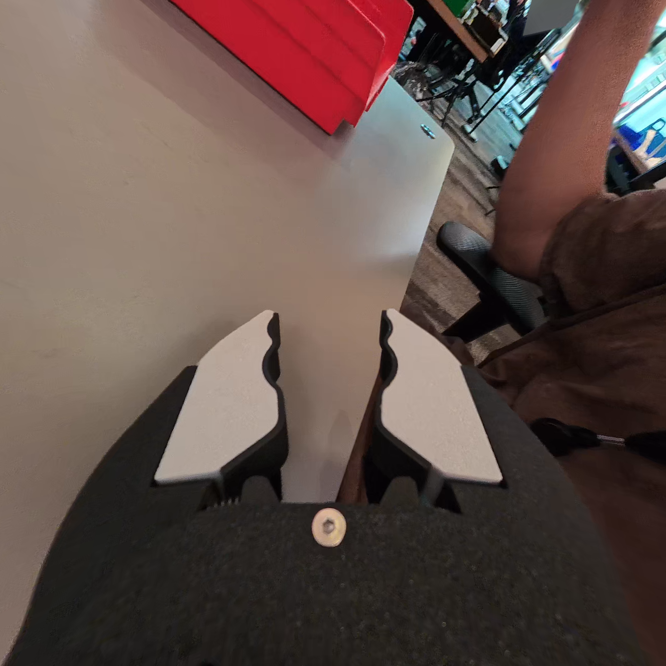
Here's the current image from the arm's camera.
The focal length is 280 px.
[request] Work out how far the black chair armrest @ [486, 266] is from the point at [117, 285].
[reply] roughly 0.415 m
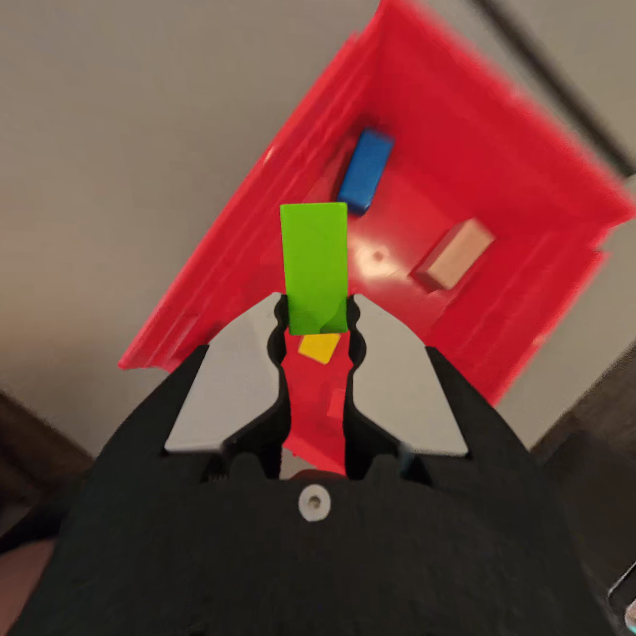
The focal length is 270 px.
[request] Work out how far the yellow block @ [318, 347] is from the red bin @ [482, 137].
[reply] roughly 0.203 m
